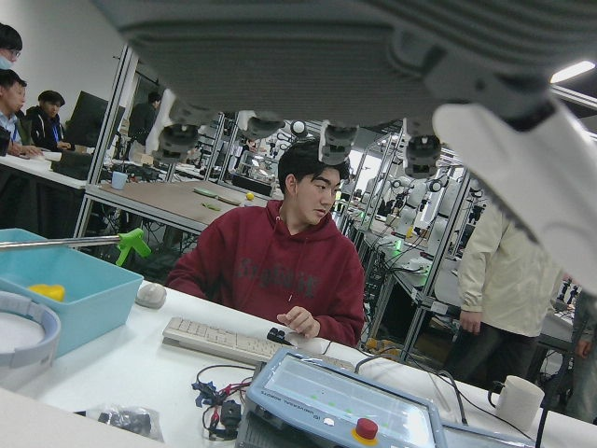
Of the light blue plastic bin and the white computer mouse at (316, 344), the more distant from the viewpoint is the white computer mouse.
